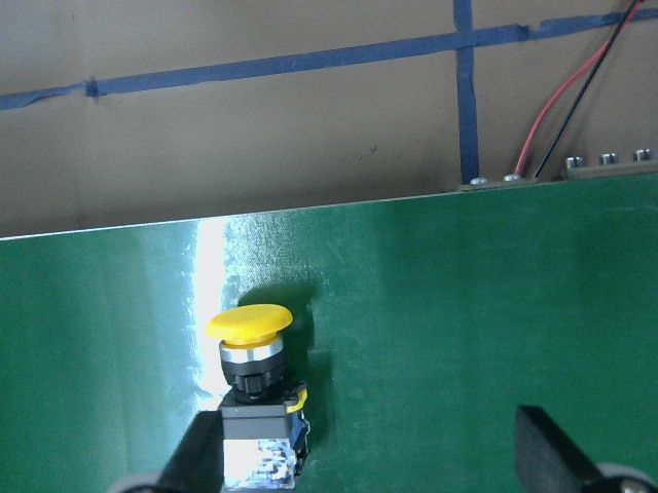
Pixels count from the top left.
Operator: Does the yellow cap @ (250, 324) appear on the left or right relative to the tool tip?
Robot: left
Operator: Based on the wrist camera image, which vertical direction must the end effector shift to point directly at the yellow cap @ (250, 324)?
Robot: up
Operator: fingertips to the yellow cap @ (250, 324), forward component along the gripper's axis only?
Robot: 2.2 in
